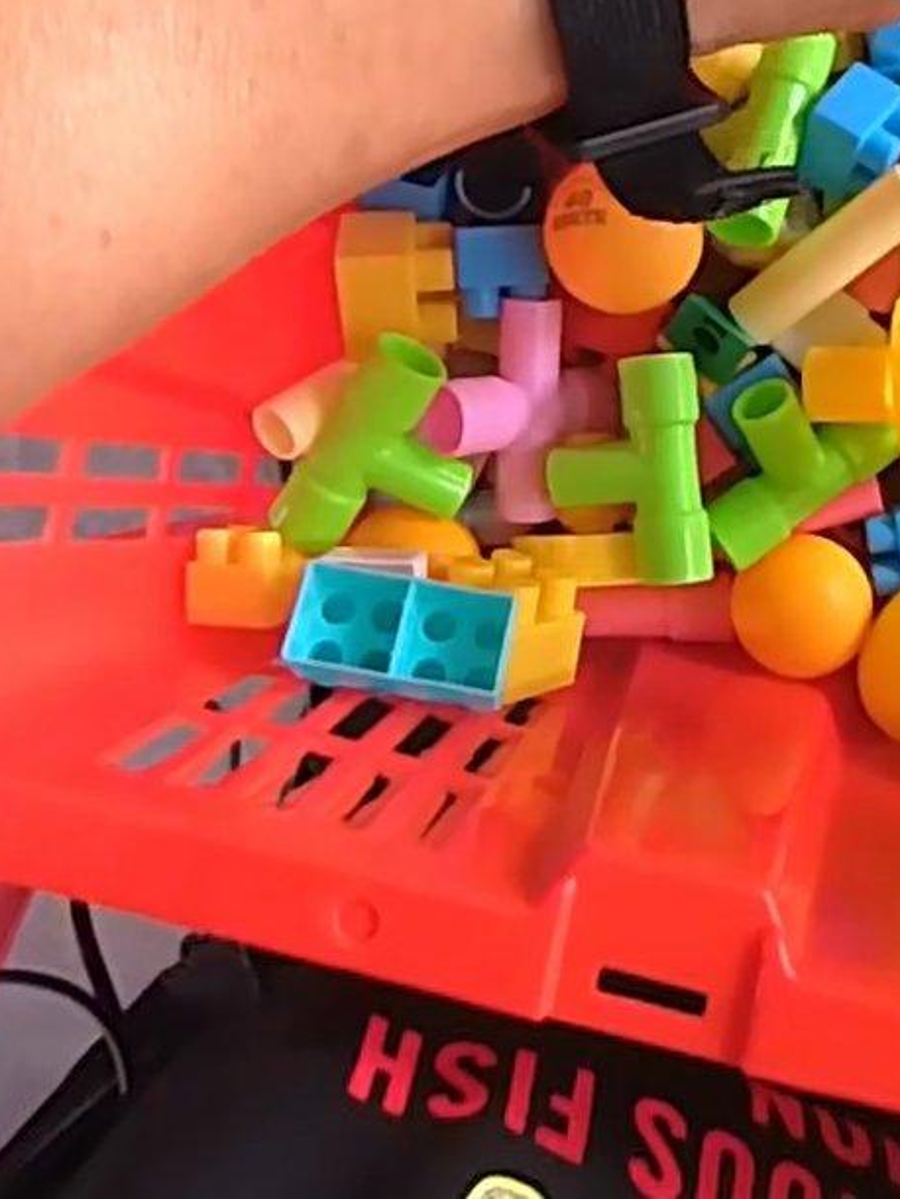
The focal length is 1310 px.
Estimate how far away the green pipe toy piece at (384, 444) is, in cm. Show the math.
Opposite edges: (433, 351), (303, 554)
True span ≈ 6.0 cm
Span in the image = √((433 - 303)² + (554 - 351)²) = 241 px
Depth = focal length · true span / span in the image = 1310 · 6.0 / 241 = 32.6 cm
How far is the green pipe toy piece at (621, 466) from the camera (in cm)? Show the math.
Opposite edges: (643, 354), (643, 584)
True span ≈ 5.8 cm
Span in the image = 584 - 354 = 230 px
Depth = focal length · true span / span in the image = 1310 · 5.8 / 230 = 33.0 cm
